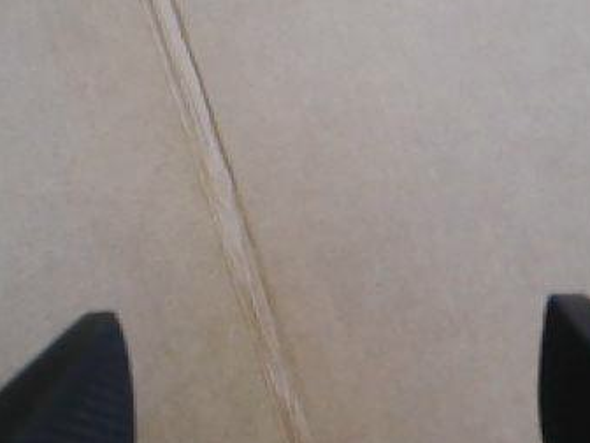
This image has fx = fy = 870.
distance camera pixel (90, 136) The depth is 10.1 inches.
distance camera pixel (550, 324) The depth is 4.4 inches.
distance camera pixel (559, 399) The depth is 4.4 inches.
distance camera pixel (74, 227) The depth is 10.1 inches.
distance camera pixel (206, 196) The depth is 10.1 inches.
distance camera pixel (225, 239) The depth is 10.1 inches.
